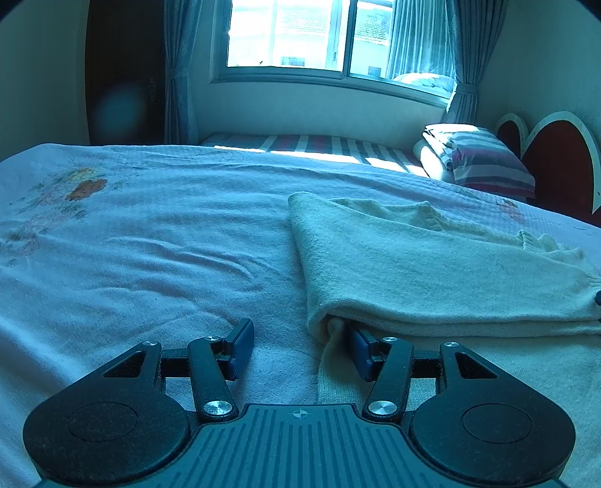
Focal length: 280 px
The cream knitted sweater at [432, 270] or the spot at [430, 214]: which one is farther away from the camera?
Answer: The spot at [430, 214]
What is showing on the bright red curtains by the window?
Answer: The curtains are blue, not red.
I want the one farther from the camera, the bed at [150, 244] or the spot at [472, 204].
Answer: The spot at [472, 204]
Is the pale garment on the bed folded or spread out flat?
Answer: Partly folded over.
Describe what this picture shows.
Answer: A black gripper is in front of a pale knit garment lying partly folded on a bed with a light floral sheet, in a room with a curtained window and a striped pillow in the background.
